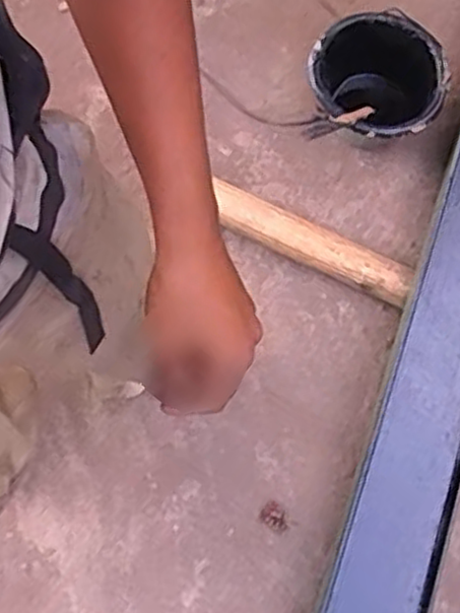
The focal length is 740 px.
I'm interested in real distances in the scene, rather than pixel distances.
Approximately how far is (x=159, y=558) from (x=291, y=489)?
23.1 cm

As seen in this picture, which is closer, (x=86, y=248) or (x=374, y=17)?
(x=86, y=248)

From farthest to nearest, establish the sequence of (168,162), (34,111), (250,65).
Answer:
(250,65) → (34,111) → (168,162)

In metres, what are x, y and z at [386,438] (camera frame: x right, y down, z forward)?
(0.246, 0.204, 1.188)

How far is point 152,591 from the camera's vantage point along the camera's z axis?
1248 millimetres

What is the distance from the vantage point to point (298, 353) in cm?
131.3

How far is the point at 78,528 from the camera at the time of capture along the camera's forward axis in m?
1.275

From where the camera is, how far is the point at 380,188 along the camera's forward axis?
137.0 centimetres

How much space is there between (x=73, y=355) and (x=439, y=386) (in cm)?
66.3

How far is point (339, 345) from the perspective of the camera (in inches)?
51.73

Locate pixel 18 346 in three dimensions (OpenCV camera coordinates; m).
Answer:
(-0.172, 0.030, 0.639)

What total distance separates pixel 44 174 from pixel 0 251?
72mm

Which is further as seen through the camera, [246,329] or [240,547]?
[240,547]

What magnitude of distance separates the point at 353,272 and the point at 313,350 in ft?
0.509

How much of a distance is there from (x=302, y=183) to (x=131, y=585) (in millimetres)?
730

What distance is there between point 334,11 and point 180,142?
113.4 centimetres

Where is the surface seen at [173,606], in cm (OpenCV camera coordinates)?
(-8.3, 45.4, 123.9)

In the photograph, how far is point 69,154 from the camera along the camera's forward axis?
0.580m

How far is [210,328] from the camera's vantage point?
0.510 meters

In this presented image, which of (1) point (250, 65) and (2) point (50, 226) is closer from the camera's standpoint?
(2) point (50, 226)

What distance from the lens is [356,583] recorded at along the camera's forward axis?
118.0 cm

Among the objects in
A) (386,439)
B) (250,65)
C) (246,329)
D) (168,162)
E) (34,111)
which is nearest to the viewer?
(168,162)

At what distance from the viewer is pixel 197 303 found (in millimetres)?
502
